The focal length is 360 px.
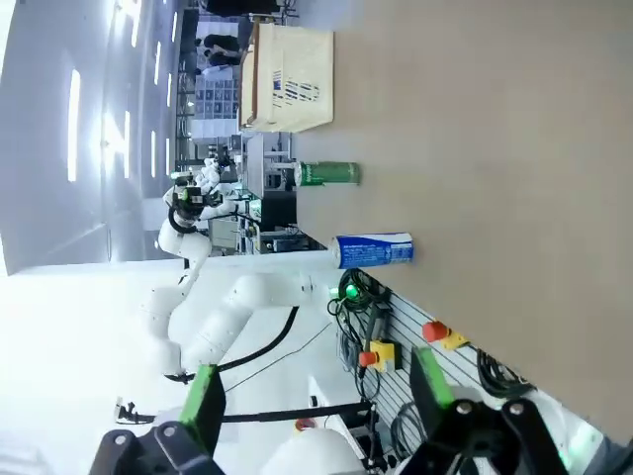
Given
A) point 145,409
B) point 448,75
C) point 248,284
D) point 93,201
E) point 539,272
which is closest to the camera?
point 539,272

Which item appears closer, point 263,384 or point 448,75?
point 448,75

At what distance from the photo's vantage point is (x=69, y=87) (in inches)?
94.66

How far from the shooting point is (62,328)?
1649 millimetres

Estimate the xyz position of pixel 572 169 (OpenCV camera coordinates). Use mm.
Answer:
(246, -71, 275)

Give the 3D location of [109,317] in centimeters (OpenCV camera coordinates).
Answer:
(-112.2, 39.6, 171.6)

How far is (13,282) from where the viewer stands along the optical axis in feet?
5.078

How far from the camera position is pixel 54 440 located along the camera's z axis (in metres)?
1.683

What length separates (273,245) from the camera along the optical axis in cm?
358.8

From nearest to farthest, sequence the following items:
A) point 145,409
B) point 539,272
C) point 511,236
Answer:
1. point 539,272
2. point 511,236
3. point 145,409

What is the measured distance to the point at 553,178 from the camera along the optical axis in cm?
29.8

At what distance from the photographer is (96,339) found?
5.597 feet

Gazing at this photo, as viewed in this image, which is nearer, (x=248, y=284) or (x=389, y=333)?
(x=389, y=333)

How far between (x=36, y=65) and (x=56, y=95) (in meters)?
0.413

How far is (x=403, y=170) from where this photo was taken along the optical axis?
1.917ft

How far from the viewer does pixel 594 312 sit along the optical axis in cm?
25.6

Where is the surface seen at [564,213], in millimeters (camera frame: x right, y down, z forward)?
(244, -31, 290)

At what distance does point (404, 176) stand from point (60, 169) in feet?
9.629

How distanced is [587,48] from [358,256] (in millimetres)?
419

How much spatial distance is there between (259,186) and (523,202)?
114.85 inches

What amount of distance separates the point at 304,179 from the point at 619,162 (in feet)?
1.888

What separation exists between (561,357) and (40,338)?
2.326 m

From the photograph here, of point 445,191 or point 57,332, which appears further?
point 57,332
